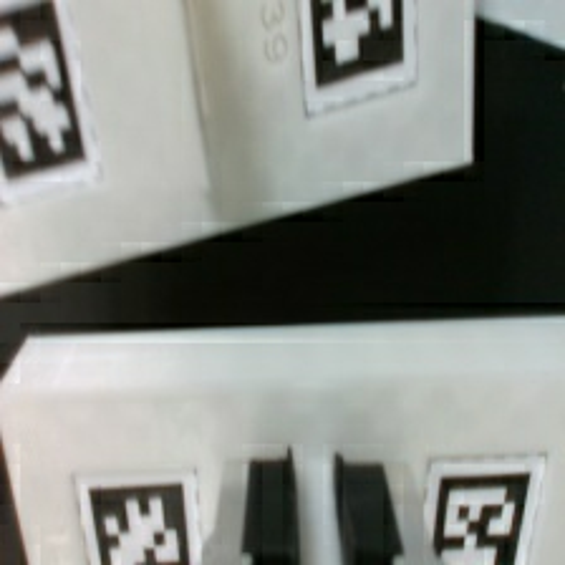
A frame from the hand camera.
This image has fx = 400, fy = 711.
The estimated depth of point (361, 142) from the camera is 9.6 cm.
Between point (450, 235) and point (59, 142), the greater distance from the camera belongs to point (450, 235).
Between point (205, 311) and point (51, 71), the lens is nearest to point (51, 71).
